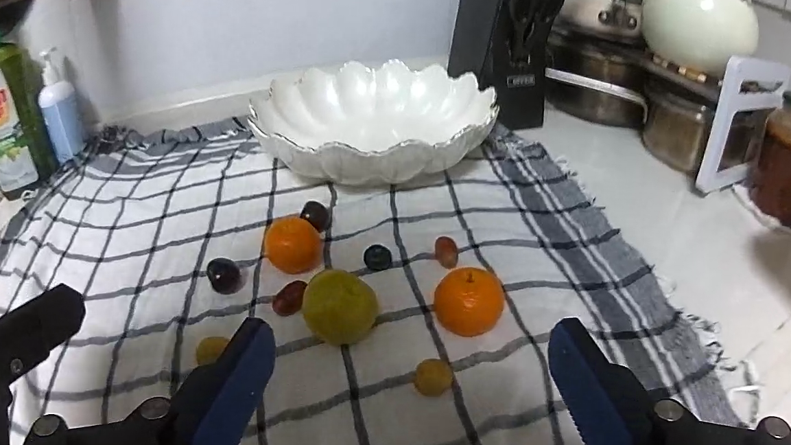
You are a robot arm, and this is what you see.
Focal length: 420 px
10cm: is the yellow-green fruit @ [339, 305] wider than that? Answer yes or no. no
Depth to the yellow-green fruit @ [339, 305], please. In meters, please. Looks like 0.248m.
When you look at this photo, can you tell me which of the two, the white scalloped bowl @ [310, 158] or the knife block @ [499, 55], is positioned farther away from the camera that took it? It's the knife block.
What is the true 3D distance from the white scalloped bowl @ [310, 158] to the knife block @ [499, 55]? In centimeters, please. Around 27.8cm.
